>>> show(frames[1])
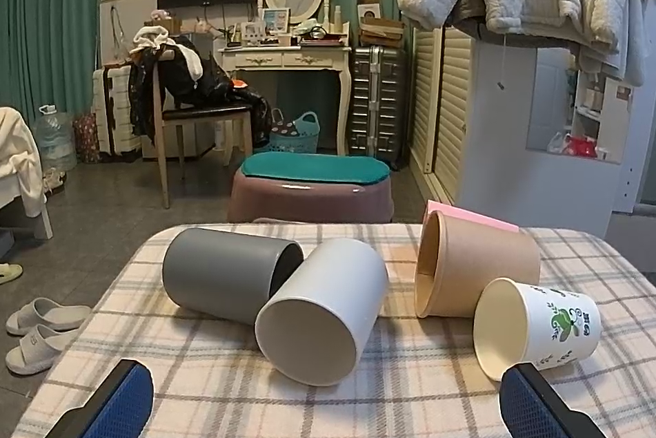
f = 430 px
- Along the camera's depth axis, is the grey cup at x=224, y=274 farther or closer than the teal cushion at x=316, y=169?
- closer
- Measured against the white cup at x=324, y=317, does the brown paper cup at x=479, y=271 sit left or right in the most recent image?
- right
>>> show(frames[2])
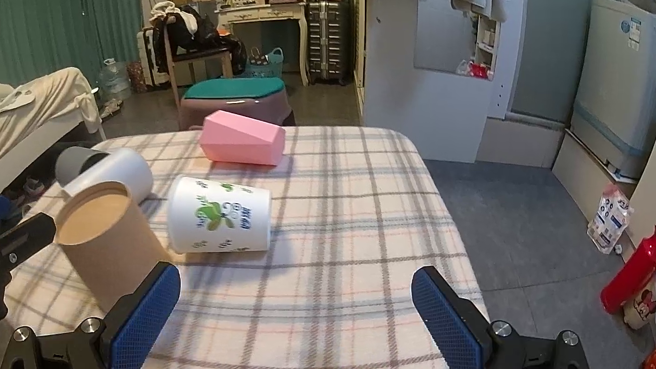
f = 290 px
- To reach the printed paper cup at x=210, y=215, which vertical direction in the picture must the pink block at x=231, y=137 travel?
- down
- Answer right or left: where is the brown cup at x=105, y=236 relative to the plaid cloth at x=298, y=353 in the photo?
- left
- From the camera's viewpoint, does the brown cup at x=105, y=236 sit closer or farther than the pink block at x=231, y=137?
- closer
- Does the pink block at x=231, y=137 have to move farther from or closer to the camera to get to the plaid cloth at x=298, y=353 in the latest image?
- closer
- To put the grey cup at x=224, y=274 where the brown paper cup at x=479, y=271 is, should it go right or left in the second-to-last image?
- right
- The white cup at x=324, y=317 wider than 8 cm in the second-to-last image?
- nope
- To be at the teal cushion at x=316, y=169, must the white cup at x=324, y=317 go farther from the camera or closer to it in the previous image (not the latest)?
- farther
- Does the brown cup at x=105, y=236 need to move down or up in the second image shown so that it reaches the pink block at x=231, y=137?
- up
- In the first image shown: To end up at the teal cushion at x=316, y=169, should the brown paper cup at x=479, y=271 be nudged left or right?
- left
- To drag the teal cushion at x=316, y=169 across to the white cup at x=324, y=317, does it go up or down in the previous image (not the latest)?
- down
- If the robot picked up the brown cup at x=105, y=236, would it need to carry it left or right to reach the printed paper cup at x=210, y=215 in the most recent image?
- right
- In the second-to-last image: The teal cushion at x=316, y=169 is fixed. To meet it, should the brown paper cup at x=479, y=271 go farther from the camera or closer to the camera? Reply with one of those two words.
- farther
